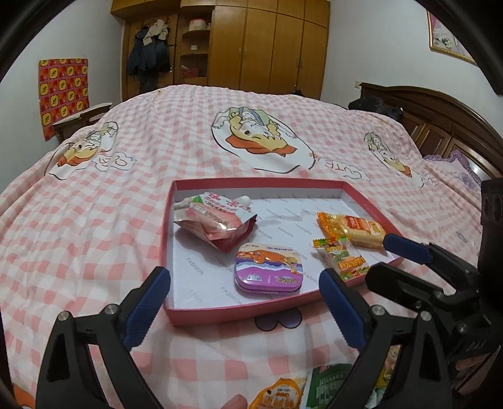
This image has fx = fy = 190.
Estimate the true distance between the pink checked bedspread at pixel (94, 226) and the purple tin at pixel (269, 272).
I'd say 20.8 centimetres.
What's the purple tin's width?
Probably around 6.1 centimetres.
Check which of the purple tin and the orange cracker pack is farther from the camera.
The orange cracker pack is the farther one.
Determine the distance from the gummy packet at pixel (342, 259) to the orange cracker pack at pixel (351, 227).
My estimate is 6.4 centimetres.
